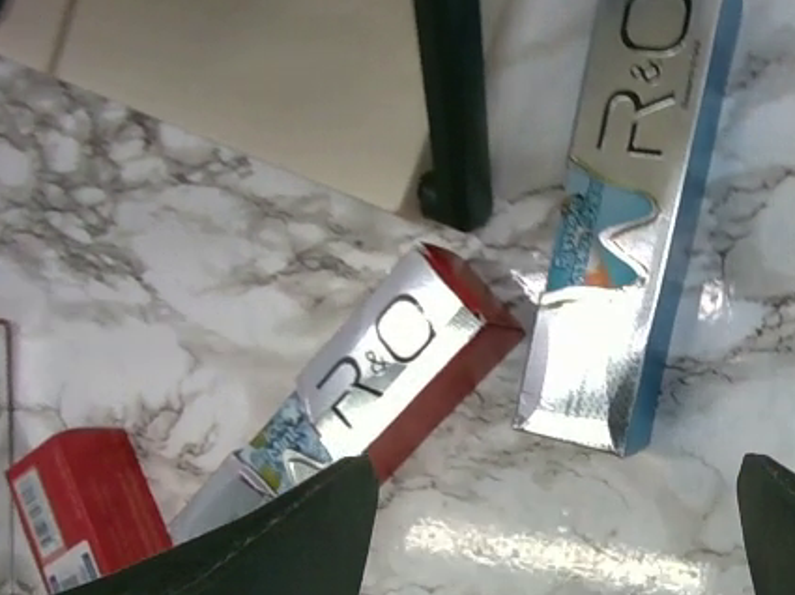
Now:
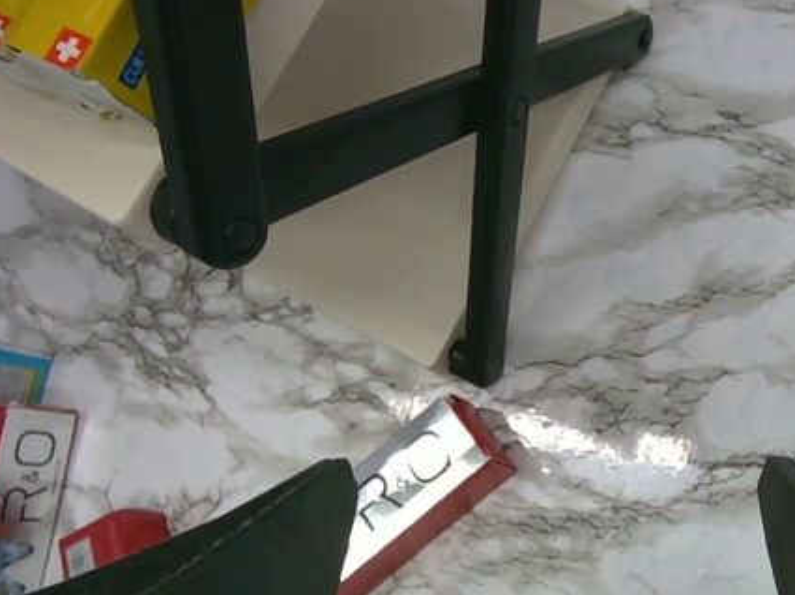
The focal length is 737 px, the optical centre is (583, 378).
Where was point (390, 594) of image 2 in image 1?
[391, 498]
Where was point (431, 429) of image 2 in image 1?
[405, 292]
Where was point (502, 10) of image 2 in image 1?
out of view
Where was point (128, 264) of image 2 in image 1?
[25, 133]
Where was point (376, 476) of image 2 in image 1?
[346, 360]
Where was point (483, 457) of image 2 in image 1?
[476, 321]
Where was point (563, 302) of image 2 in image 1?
[561, 104]
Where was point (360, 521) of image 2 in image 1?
[333, 418]
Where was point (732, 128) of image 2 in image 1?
out of view
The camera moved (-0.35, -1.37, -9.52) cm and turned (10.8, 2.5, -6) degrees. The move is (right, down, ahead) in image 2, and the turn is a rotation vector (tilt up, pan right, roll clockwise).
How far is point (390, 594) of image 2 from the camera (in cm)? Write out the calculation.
In image 1: (391, 498)
Lens distortion: small
Corrected for the turn = (391, 498) rotated by (-10.8, -2.5, 6) degrees = (326, 625)
Parallax in x = 326 - 390 = -64 px
Pixels from centre = 326 - 583 = -257 px
Depth = (focal length * move right - pixels from centre * move ahead) / parallax = (737 * (-0.35) - (-257) * (-9.52)) / (-64) = (-257.95 - 2446.64) / (-64) = -2704.59 / (-64) = 42.3 cm
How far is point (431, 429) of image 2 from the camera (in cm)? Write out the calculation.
In image 1: (405, 292)
Lens distortion: small
Corrected for the turn = (405, 292) rotated by (-10.8, -2.5, 6) degrees = (375, 411)
Parallax in x = 375 - 431 = -56 px
Pixels from centre = 375 - 583 = -208 px
Depth = (focal length * move right - pixels from centre * move ahead) / parallax = (737 * (-0.35) - (-208) * (-9.52)) / (-56) = (-257.95 - 1980.16) / (-56) = -2238.11 / (-56) = 40.0 cm
